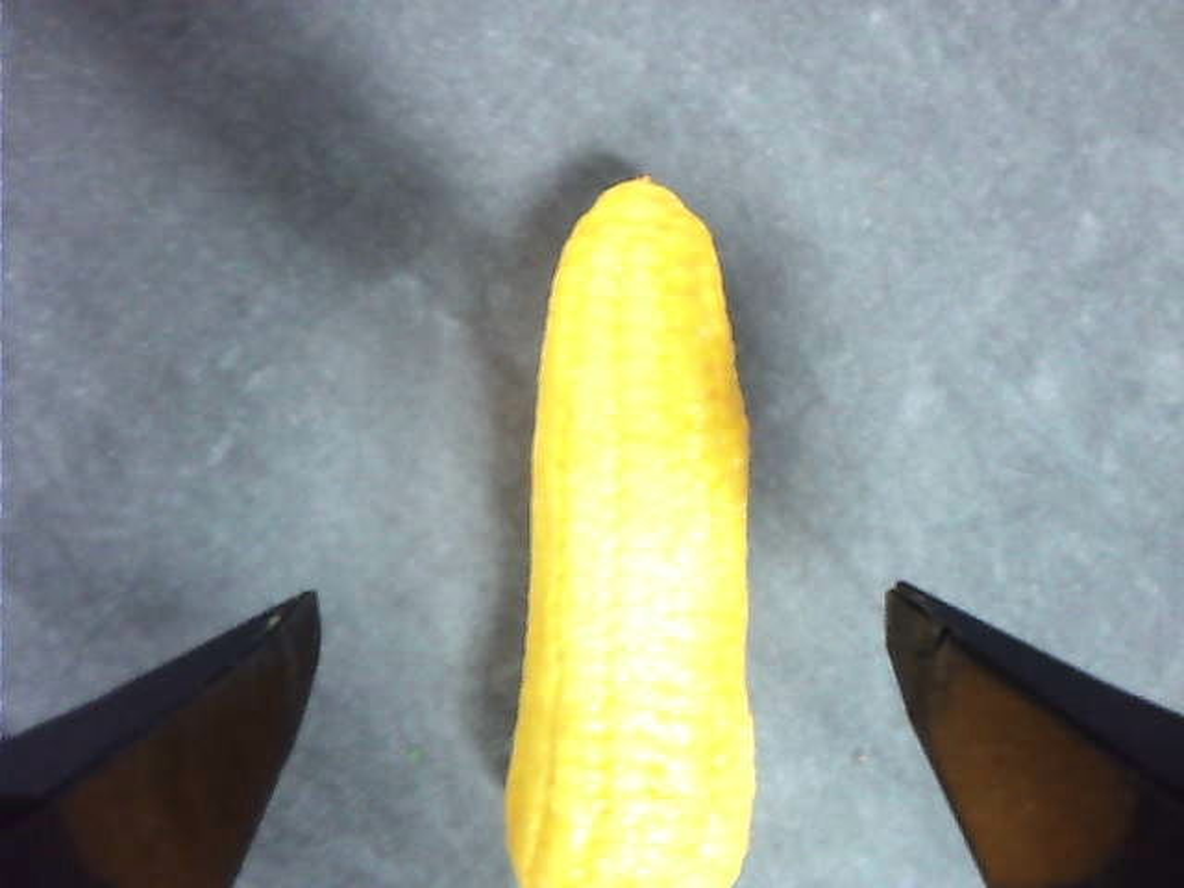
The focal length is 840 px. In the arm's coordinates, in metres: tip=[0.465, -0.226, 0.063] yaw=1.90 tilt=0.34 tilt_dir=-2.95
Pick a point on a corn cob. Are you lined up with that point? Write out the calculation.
Corn cob: pixel (639, 557)
Spot straight below the gripper: (601, 596)
Offset right in the picture: about 0.007 m
Offset up in the picture: about 0.007 m
Picture right, in the arm's axes = (cos(yaw), sin(yaw)) = (cos(1.90), sin(1.90)) = (-0.323, 0.946)
Picture up, in the arm's axes = (-sin(yaw), cos(yaw)) = (-0.946, -0.323)
Move = offset right * picture right + offset up * picture up = 0.007 * (-0.323, 0.946) + 0.007 * (-0.946, -0.323) = (-0.009, 0.004) m
Target = tip + move = (0.465, -0.226) + (-0.009, 0.004) = (0.456, -0.222) m
Distance to move = sqrt((-0.009)^2 + 0.004^2) = 0.010 m
Lined up (within 0.02 m)? 0.010 < 0.02, so yes
